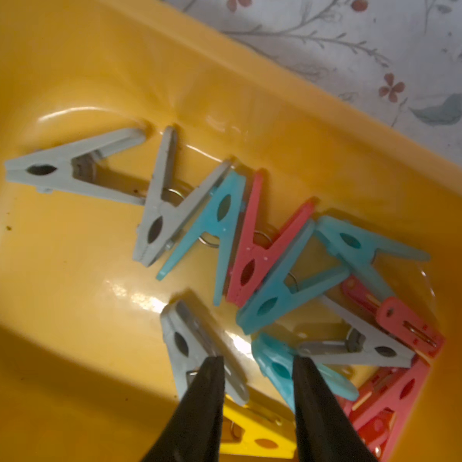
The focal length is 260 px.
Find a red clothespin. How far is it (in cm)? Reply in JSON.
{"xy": [397, 318], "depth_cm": 11.2}
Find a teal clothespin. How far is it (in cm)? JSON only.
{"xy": [215, 222], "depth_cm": 11.4}
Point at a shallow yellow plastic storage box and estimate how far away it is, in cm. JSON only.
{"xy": [30, 357], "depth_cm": 12.4}
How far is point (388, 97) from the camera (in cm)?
12.9
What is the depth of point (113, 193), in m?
0.112
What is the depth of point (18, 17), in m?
0.084
